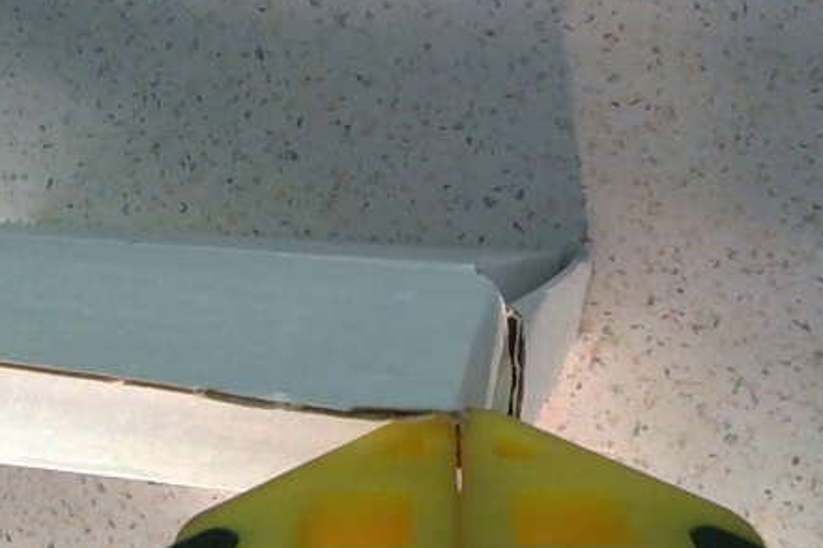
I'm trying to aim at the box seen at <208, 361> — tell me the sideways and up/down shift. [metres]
0.035 meters to the left, 0.003 meters up

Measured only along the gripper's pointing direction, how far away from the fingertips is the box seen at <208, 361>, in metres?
0.013 meters

